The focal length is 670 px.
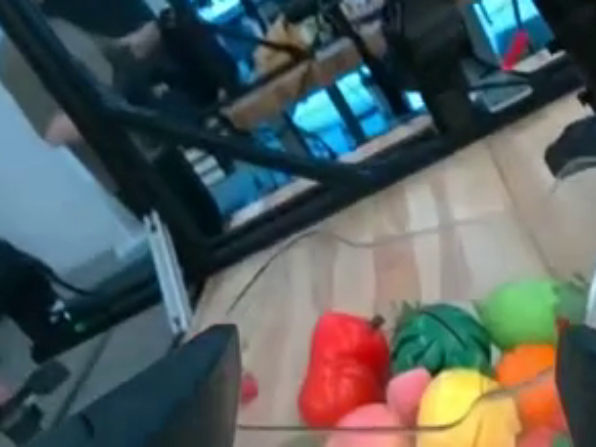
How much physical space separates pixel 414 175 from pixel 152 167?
315 mm

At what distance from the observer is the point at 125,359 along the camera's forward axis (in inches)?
30.52

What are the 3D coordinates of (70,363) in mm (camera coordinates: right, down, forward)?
(-284, 177, 862)

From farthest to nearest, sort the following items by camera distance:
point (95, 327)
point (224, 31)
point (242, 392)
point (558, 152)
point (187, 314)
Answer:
point (224, 31) → point (95, 327) → point (187, 314) → point (242, 392) → point (558, 152)

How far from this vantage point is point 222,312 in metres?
0.727

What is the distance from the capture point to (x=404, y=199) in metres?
0.708

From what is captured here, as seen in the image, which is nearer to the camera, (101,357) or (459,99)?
(459,99)

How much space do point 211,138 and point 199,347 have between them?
2.261 ft

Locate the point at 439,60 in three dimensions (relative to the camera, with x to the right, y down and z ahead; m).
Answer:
(0.149, -0.171, 0.695)

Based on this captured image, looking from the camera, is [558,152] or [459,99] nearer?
[558,152]

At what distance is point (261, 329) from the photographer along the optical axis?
0.639 m

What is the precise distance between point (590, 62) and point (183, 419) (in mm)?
411

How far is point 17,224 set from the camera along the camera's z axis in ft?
11.824

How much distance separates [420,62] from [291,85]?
1012mm

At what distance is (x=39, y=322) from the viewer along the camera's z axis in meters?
0.915

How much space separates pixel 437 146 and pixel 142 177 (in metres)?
0.349

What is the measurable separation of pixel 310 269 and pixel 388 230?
0.298 feet

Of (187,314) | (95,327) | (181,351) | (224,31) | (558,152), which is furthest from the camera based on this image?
(224,31)

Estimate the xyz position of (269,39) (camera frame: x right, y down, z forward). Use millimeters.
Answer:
(-75, -504, 1867)

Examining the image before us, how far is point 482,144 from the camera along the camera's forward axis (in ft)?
2.359

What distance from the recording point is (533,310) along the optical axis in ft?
1.201

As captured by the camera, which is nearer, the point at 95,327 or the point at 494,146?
the point at 494,146

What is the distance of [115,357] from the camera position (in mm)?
798
